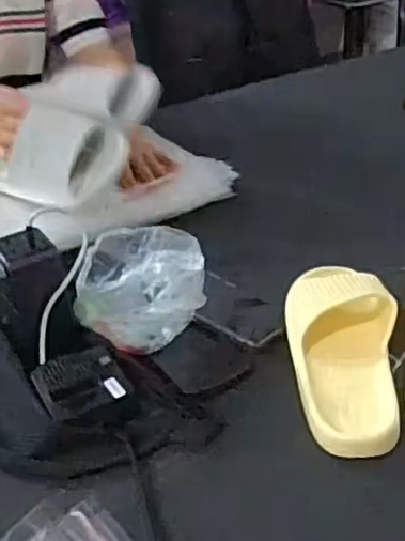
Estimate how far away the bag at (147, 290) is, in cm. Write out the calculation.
Opposite edges: (74, 296), (206, 296)
True span ~ 13.3 cm
Span in the image = 206 - 74 = 132 px
Focal length ~ 670 px
Distance from the camera = focal length * true span / span in the image = 670 * 13.3 / 132 = 67.5 cm
